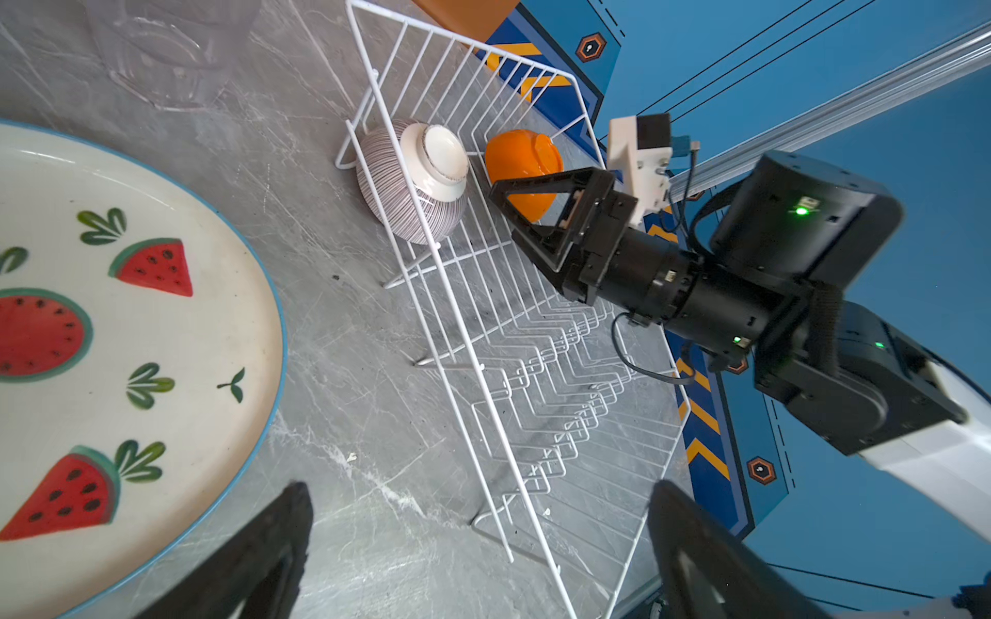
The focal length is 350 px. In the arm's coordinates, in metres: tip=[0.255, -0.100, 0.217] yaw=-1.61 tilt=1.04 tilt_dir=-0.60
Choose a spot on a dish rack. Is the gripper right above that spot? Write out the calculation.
Dish rack: pixel (569, 445)
Where the gripper would land: (275, 468)
Offset right in the image ≈ 0.346 m
Offset up in the image ≈ 0.009 m
Image right, in the arm's axes = (cos(yaw), sin(yaw)) = (cos(-1.61), sin(-1.61)) = (-0.039, -0.999)
Image up, in the arm's axes = (-sin(yaw), cos(yaw)) = (0.999, -0.039)
Move = offset right × image right + offset up × image up = 0.346 × (-0.039, -0.999) + 0.009 × (0.999, -0.039) = (-0.005, -0.346) m
Target = tip + move = (0.255, -0.100) + (-0.005, -0.346) = (0.250, -0.446) m
Length of the move = √((-0.005)² + (-0.346)²) = 0.346 m
Lined up (within 0.02 m)? 0.346 ≥ 0.02, so no
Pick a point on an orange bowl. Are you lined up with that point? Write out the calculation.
Orange bowl: pixel (521, 153)
Where the gripper would land: (275, 468)
Offset right in the image ≈ 0.189 m
Offset up in the image ≈ 0.317 m
Image right, in the arm's axes = (cos(yaw), sin(yaw)) = (cos(-1.61), sin(-1.61)) = (-0.039, -0.999)
Image up, in the arm's axes = (-sin(yaw), cos(yaw)) = (0.999, -0.039)
Move = offset right × image right + offset up × image up = 0.189 × (-0.039, -0.999) + 0.317 × (0.999, -0.039) = (0.309, -0.201) m
Target = tip + move = (0.255, -0.100) + (0.309, -0.201) = (0.564, -0.301) m
Length of the move = √(0.309² + (-0.201)²) = 0.369 m
Lined up (within 0.02 m)? 0.369 ≥ 0.02, so no
